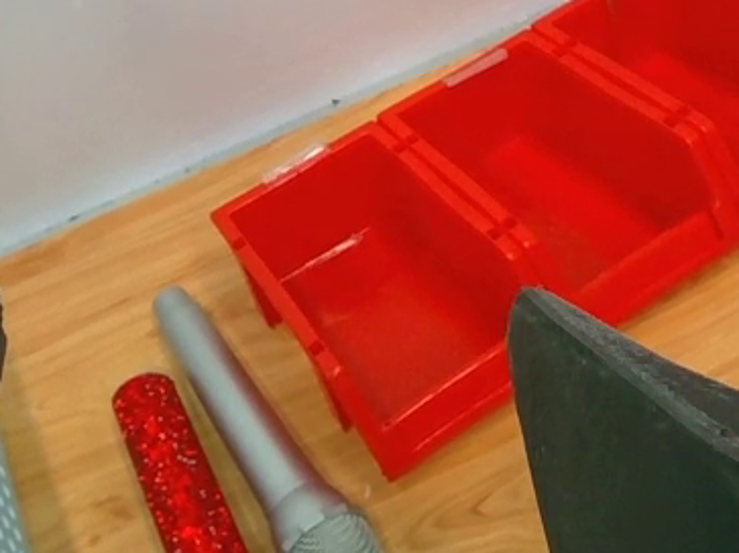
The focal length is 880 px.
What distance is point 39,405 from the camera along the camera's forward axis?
55.4cm

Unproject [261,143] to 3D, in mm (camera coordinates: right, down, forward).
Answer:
(-87, -106, 690)

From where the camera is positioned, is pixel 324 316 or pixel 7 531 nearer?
pixel 7 531

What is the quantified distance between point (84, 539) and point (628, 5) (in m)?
0.480

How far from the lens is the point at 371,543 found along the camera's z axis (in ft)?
1.406

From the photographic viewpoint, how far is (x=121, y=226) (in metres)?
0.641

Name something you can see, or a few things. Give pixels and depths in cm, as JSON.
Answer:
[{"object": "grey microphone", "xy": [269, 460], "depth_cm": 46.1}]

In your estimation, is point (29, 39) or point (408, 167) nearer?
point (408, 167)

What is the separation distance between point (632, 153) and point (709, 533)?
1.546ft

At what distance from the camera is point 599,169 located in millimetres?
574

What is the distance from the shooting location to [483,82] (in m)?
0.563

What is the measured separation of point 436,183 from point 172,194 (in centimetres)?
24.0

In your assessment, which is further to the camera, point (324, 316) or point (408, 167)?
point (324, 316)

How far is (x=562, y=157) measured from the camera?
0.595m

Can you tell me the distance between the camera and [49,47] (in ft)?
1.871

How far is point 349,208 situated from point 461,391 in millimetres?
153

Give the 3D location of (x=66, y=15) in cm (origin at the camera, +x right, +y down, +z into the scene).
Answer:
(-20.4, -17.5, 56.0)

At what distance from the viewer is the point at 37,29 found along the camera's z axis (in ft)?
1.829
